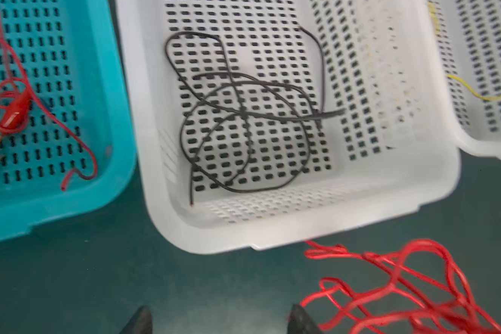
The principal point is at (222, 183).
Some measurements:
Tell me the x, y, z offset in mm from the gripper's fingertips to the small red alligator clip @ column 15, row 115, along camera axes x forward, y right, z up.
Answer:
(129, -178, 101)
